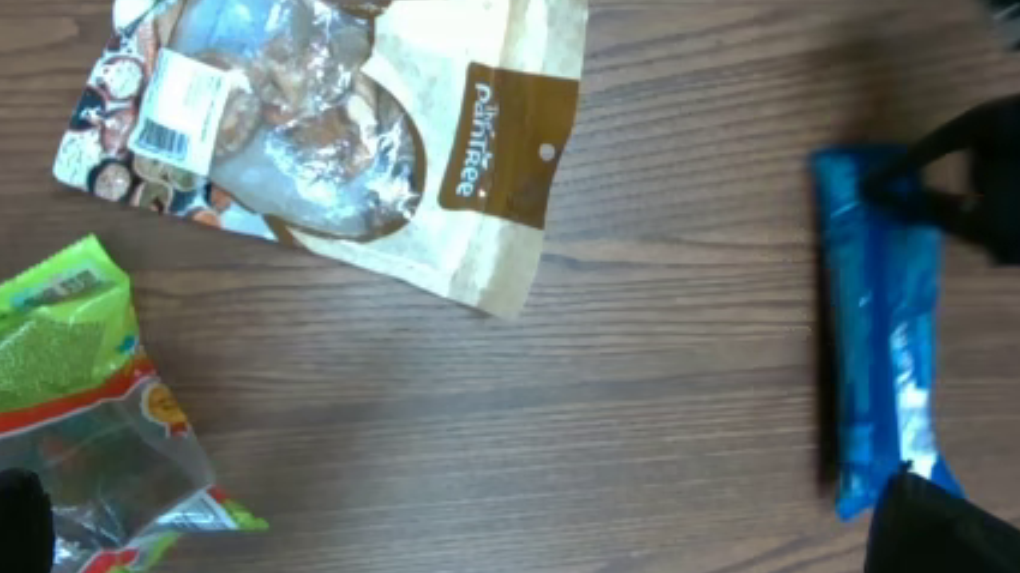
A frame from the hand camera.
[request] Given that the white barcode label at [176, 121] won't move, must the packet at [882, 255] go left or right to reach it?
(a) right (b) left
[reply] (b) left
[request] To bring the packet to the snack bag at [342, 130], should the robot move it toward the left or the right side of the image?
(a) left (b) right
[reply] (a) left
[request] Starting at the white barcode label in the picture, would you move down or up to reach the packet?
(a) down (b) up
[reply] (a) down
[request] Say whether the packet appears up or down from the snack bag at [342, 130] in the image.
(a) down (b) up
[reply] (a) down
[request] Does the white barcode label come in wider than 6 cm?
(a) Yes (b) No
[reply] (b) No
